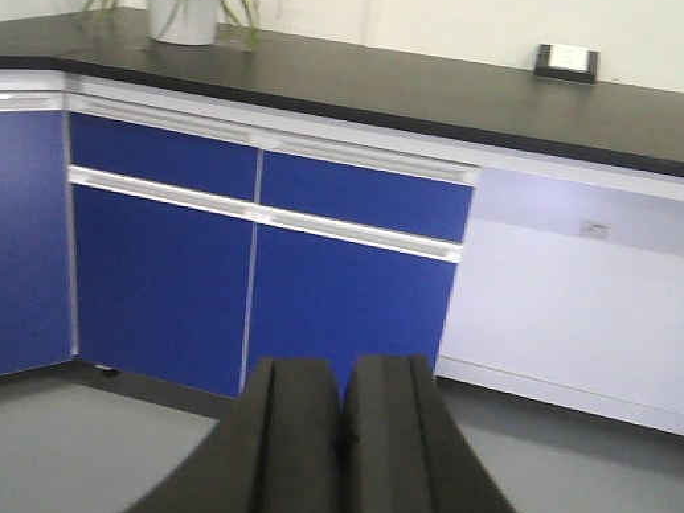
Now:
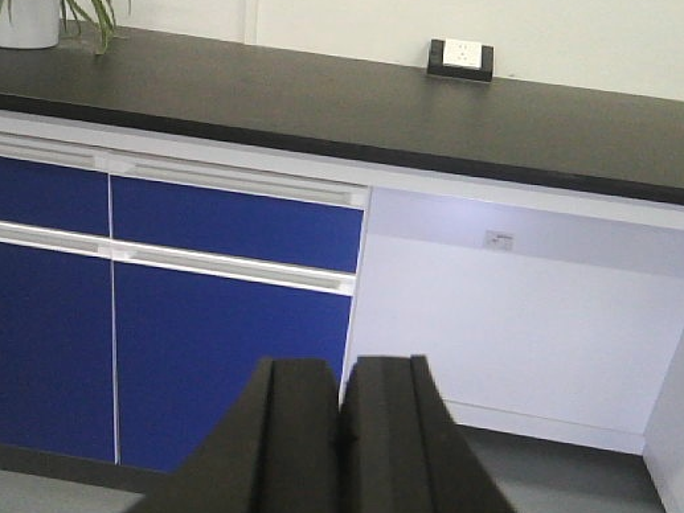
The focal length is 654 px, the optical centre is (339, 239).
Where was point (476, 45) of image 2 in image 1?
[582, 50]
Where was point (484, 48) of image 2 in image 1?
[590, 53]
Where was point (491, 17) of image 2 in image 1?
[597, 24]
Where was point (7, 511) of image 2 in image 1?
[150, 432]
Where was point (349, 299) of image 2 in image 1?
[455, 266]
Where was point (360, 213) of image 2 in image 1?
[471, 190]
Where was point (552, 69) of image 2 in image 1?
[654, 73]
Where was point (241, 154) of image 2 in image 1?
[373, 134]
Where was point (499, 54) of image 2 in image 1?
[603, 60]
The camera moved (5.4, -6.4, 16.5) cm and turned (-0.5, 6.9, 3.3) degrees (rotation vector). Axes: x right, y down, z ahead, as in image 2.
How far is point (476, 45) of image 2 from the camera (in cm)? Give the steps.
In image 1: (582, 50)
Lens distortion: small
With the camera's turn undone = (582, 50) rotated by (0.5, -6.9, -3.3) degrees = (485, 40)
Disparity in x = 485 - 476 = 9 px, too small to triangulate
Estimated depth ~ 151.3 cm
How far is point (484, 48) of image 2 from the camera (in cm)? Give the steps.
In image 1: (590, 53)
Lens distortion: small
With the camera's turn undone = (590, 53) rotated by (0.5, -6.9, -3.3) degrees = (493, 42)
Disparity in x = 493 - 484 = 9 px, too small to triangulate
Estimated depth ~ 150.7 cm
